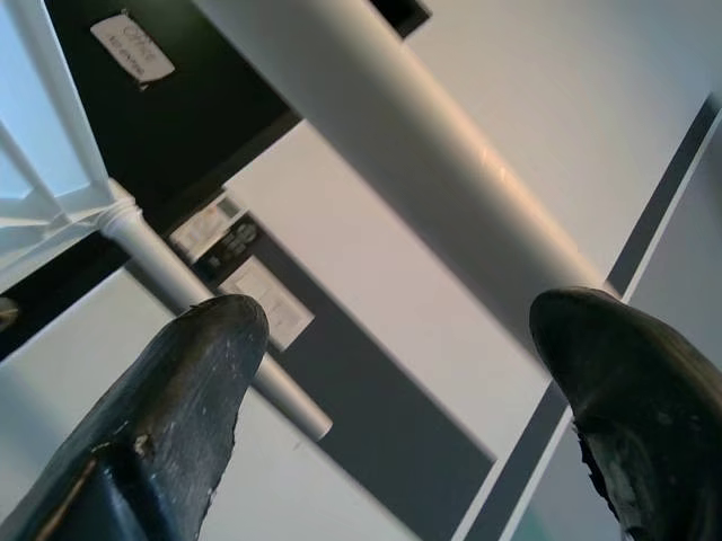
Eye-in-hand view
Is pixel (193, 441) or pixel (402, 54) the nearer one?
Pixel (193, 441)

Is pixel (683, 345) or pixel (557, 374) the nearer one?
Pixel (683, 345)

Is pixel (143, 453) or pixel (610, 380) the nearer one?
Pixel (143, 453)

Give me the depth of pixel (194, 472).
~0.068 m

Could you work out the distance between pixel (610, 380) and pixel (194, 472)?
~0.068 m

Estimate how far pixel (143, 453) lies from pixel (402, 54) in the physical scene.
~0.114 m

